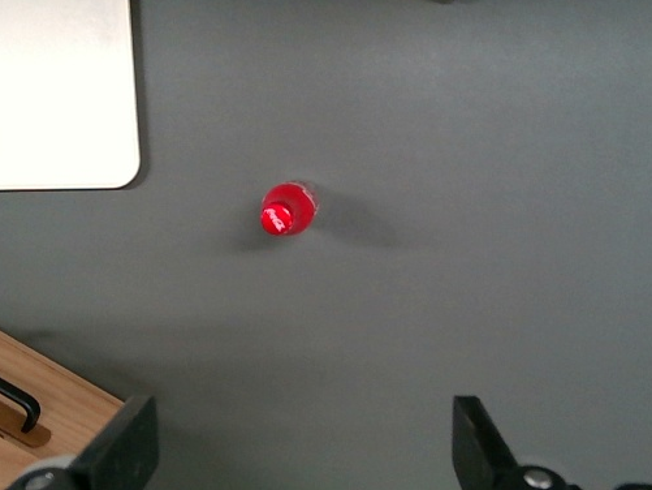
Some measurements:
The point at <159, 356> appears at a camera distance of 25.7in.
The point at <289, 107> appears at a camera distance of 23.5in.
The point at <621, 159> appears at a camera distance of 23.4in.
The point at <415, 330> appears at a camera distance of 25.1in.
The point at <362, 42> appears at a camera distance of 22.9in.
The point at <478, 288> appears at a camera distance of 24.6in.
